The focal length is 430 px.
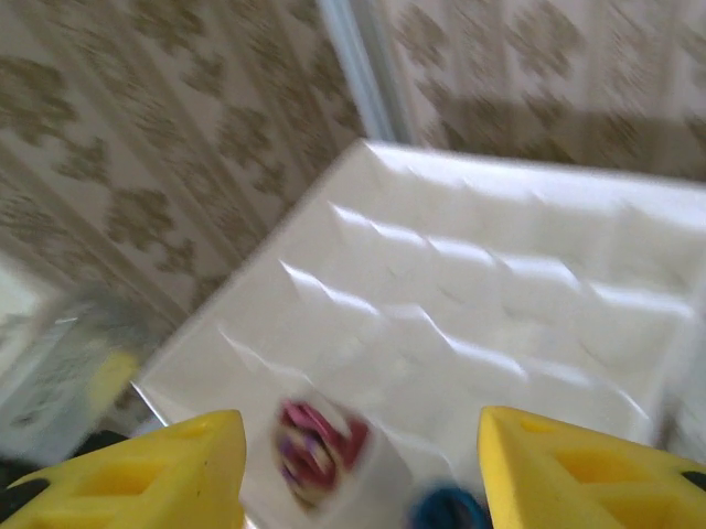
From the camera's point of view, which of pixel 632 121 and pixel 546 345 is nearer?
pixel 546 345

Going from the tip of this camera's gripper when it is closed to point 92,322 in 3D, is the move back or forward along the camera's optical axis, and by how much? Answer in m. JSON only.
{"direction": "forward", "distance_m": 0.022}

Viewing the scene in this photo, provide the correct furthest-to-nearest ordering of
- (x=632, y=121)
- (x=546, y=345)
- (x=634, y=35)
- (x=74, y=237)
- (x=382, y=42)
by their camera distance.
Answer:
(x=382, y=42)
(x=74, y=237)
(x=632, y=121)
(x=634, y=35)
(x=546, y=345)

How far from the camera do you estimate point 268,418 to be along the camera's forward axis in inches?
12.38

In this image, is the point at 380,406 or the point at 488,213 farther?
the point at 488,213

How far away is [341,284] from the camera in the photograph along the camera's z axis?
0.370m

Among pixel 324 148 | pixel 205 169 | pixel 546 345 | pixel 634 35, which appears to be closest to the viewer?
pixel 546 345

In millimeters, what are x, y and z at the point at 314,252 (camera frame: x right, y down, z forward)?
(-39, -10, 404)

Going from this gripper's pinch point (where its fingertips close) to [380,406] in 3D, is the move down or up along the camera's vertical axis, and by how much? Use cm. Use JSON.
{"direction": "down", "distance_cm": 6.1}

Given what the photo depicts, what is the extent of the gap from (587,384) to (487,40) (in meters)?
0.330

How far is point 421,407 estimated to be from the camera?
281mm

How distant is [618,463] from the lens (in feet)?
0.224

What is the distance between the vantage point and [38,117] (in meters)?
0.346

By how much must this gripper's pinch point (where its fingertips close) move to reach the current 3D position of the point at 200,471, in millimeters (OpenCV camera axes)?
(-26, -2, -24)

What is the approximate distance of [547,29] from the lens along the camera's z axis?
36.5cm

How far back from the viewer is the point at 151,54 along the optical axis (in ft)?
1.260

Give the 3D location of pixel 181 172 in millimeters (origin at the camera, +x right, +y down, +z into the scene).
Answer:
(-180, -94, 442)

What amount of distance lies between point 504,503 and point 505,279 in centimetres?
25.7

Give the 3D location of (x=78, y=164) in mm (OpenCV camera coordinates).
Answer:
(-245, -88, 377)

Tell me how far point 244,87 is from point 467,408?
382mm

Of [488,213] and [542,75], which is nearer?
[488,213]

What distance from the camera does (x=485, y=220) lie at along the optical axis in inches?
14.32

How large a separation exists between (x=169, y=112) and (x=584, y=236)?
0.383 m

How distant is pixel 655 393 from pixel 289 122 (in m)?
0.436

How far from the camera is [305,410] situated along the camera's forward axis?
0.958 ft

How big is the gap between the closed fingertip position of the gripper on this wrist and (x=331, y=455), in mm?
202

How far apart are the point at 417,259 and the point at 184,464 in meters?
0.306
